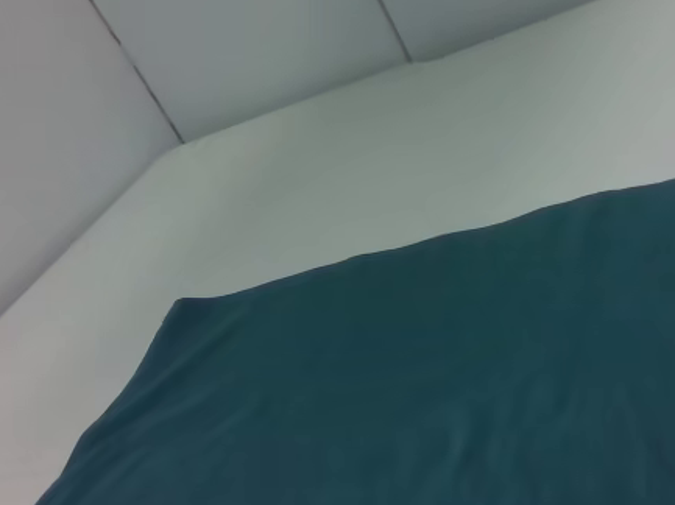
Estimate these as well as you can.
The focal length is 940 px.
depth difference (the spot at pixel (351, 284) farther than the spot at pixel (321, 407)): 10.8 centimetres
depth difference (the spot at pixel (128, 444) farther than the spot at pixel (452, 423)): 15.5 centimetres
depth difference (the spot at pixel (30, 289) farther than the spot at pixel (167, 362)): 35.3 centimetres
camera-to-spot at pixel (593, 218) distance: 56.0 centimetres
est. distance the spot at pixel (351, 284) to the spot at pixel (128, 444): 18.0 centimetres
